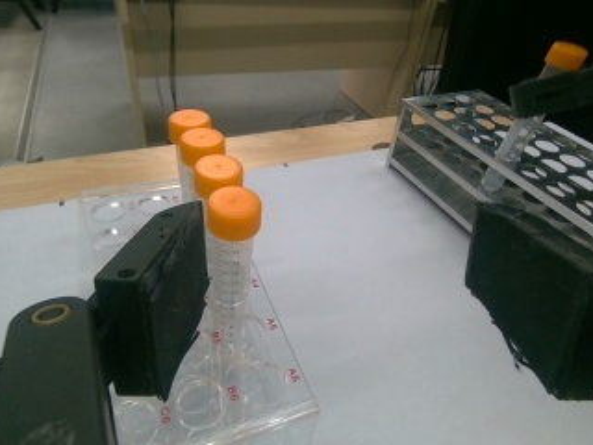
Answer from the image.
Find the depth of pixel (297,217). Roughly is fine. About 34 cm.
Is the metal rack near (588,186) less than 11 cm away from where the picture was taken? Nope.
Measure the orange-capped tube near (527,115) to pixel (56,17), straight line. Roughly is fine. About 365 cm.
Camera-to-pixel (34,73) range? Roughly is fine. About 217 cm.
